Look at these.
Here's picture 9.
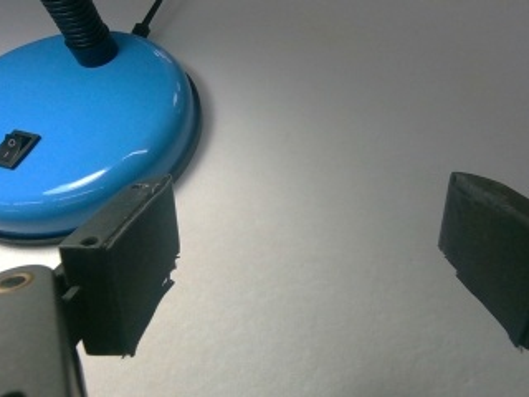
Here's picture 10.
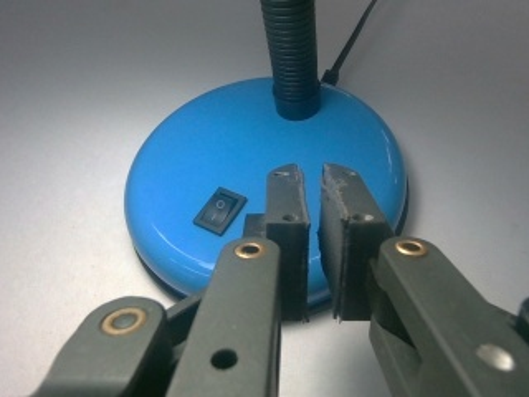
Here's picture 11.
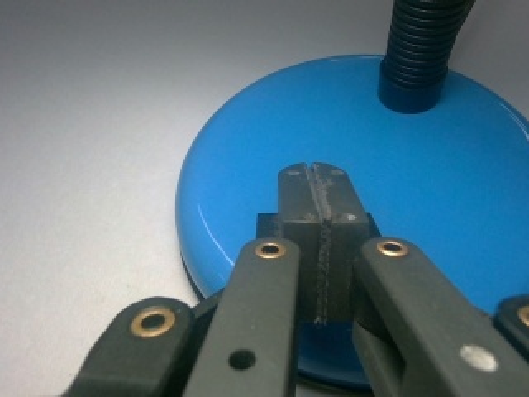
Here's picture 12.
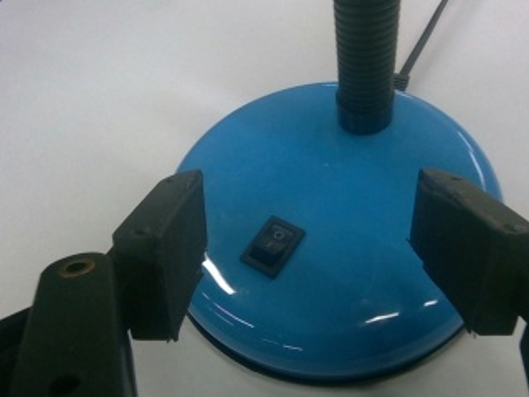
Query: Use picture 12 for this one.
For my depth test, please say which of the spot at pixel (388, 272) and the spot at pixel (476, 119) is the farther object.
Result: the spot at pixel (476, 119)
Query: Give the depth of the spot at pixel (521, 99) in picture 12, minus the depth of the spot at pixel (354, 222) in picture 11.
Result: 10.1 centimetres
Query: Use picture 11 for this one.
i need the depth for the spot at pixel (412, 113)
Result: 13.3 centimetres
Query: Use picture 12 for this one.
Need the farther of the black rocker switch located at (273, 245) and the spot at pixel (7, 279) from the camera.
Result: the spot at pixel (7, 279)
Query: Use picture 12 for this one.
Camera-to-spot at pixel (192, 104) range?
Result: 22.7 centimetres
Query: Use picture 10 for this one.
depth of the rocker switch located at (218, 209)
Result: 15.7 centimetres
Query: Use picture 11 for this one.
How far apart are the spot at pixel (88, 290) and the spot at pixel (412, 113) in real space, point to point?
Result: 14.0 centimetres
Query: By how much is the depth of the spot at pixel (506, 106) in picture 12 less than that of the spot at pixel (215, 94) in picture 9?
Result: 4.7 centimetres
